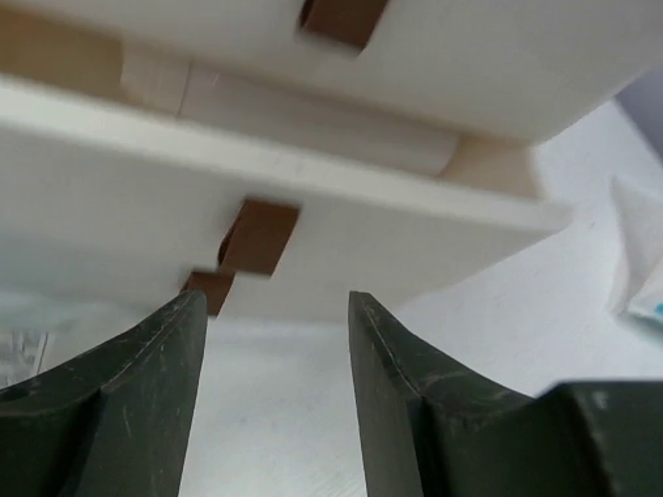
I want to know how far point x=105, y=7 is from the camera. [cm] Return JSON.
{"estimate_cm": 13.6}

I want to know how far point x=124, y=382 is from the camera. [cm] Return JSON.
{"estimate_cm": 8.0}

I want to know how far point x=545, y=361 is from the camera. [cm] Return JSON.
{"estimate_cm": 40.0}

